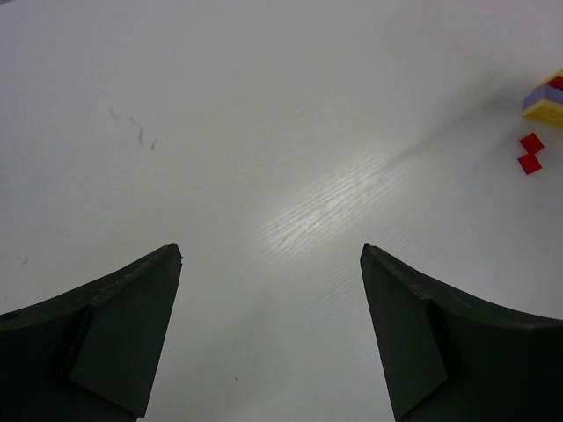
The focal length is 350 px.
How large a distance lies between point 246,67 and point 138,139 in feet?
0.495

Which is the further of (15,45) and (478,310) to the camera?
(15,45)

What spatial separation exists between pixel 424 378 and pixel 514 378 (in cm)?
3.2

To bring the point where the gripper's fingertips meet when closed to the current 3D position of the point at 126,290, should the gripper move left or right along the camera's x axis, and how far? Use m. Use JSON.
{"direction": "left", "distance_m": 0.040}

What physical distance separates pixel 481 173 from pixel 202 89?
35.0 centimetres

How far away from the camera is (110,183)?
14.28 inches

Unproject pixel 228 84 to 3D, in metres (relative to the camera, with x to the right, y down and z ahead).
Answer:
(-0.066, -0.148, 0.401)

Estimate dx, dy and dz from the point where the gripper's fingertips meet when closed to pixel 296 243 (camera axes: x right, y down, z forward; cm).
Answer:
(1.9, 1.7, 22.5)

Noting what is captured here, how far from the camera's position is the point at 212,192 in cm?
37.4

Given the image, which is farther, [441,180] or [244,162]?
[441,180]

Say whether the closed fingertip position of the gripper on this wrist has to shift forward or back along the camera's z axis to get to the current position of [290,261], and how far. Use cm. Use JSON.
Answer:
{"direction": "forward", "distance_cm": 22.1}

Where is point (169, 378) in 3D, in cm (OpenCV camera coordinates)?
(-11.3, 16.3, 33.4)

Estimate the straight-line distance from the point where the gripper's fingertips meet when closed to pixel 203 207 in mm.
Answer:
236

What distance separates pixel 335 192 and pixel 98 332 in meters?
0.328

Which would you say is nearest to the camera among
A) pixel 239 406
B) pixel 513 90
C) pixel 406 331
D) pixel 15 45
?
pixel 406 331

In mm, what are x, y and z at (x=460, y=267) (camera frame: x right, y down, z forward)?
(201, 65, 392)

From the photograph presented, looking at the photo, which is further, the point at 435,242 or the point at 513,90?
the point at 513,90

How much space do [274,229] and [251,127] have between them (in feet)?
0.398

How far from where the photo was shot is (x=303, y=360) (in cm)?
35.2

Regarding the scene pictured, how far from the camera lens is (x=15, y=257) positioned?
33.7cm

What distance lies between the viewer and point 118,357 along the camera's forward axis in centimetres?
9.5

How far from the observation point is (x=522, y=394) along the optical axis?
55 millimetres

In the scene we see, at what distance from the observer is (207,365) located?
13.39 inches

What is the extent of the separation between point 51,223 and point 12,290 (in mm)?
72

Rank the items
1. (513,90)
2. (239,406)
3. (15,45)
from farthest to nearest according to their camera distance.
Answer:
(513,90) → (15,45) → (239,406)

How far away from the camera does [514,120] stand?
17.34 inches

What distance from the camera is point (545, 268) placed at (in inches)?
15.95
